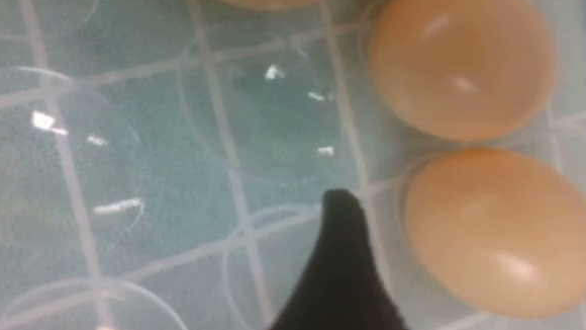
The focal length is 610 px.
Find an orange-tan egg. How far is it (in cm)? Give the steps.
Pixel: (500, 229)
Edges: (499, 150), (499, 313)
Apparent size = 313 - 150 = 163 px
Real size ~ 4.4 cm
Depth = focal length * real size / apparent size = 610 * 4.4 / 163 = 16.5 cm
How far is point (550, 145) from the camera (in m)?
0.22
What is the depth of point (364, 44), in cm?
18.4
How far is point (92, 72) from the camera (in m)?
0.15
